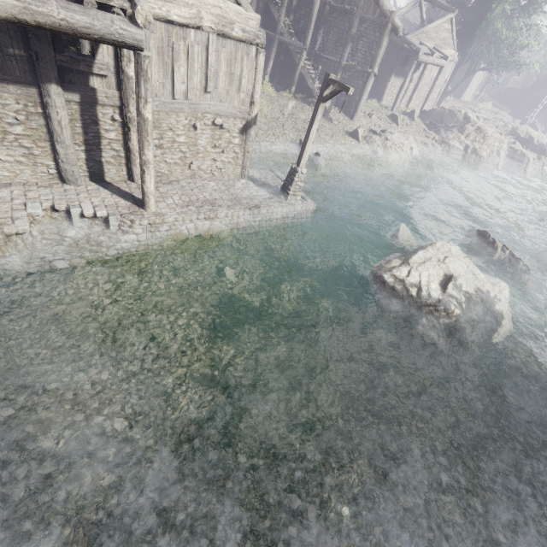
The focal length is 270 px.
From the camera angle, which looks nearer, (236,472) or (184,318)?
(236,472)

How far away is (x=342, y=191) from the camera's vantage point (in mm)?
16797

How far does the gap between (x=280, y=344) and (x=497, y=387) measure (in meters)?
7.37

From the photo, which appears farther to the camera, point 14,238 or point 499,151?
point 499,151

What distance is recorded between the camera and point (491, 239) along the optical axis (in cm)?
1391

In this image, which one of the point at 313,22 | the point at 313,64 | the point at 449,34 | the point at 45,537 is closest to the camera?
the point at 45,537

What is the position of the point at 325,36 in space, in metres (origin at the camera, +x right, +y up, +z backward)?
(4.00, 18.36, -21.17)

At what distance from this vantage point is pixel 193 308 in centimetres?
865

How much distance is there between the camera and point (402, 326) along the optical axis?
32.6 feet

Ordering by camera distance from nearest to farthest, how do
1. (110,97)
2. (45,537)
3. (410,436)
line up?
(45,537) < (410,436) < (110,97)

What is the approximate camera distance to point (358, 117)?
24031mm

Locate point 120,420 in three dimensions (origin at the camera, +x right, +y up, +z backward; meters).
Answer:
(-3.39, -3.26, -6.05)

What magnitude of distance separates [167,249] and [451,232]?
16709 mm

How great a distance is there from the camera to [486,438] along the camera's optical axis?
7.64 metres

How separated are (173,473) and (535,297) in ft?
59.0

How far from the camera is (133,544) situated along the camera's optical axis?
4770 mm

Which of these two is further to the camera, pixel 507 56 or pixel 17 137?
pixel 507 56

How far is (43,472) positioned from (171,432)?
2287 millimetres

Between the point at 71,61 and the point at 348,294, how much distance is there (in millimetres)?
11423

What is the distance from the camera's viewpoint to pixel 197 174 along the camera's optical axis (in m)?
12.3

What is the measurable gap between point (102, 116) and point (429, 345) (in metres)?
13.5

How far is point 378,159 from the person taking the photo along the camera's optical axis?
844 inches

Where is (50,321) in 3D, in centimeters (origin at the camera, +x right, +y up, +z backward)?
(-595, -129, -731)
